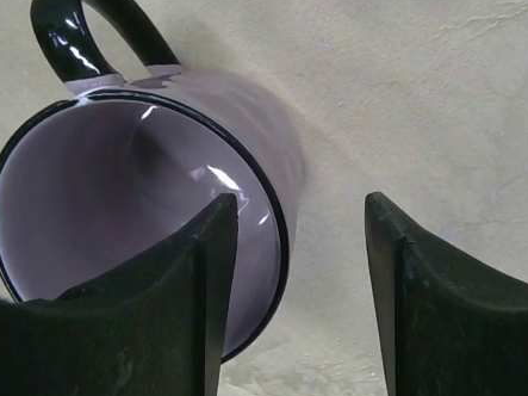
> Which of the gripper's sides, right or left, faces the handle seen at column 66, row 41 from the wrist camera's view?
left
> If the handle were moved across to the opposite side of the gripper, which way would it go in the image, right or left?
right
